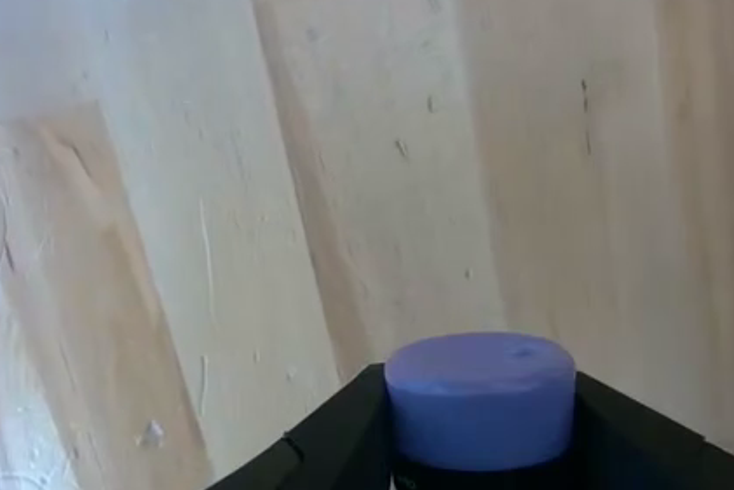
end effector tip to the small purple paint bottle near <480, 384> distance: 2.5 cm.
